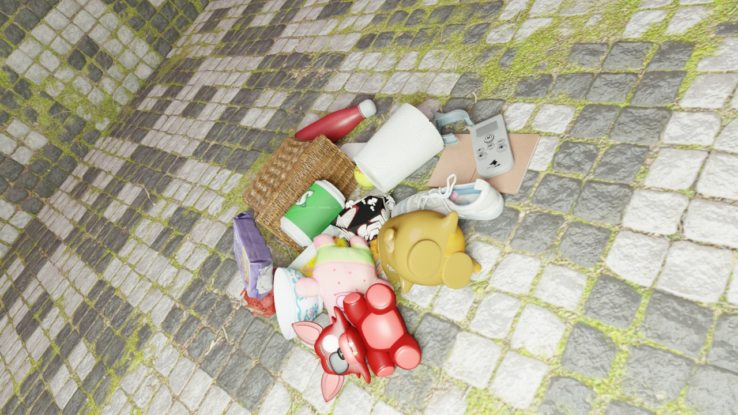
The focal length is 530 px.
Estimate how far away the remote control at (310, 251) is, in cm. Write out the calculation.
Opposite edges: (300, 271), (342, 231)
Physical span parallel to the image plane: about 13.2 cm
Apparent span = sqrt((342 - 300)^2 + (271 - 231)^2) = 58 px
Distance = focal length * physical span / apparent span = 530 * 13.2 / 58 = 120.6 cm
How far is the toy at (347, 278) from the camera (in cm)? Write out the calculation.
Opposite edges: (297, 293), (370, 252)
Physical span parallel to the image plane: about 16.4 cm
Apparent span = sqrt((370 - 297)^2 + (293 - 252)^2) = 84 px
Distance = focal length * physical span / apparent span = 530 * 16.4 / 84 = 103.5 cm
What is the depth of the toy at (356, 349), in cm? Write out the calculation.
Opposite edges: (321, 389), (419, 346)
Physical span parallel to the image plane: about 18.9 cm
Apparent span = sqrt((419 - 321)^2 + (389 - 346)^2) = 107 px
Distance = focal length * physical span / apparent span = 530 * 18.9 / 107 = 93.6 cm
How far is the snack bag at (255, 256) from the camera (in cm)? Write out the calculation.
Opposite edges: (239, 214), (266, 295)
Physical span parallel to the image plane: about 18.8 cm
Apparent span = sqrt((266 - 239)^2 + (295 - 214)^2) = 85 px
Distance = focal length * physical span / apparent span = 530 * 18.8 / 85 = 117.2 cm
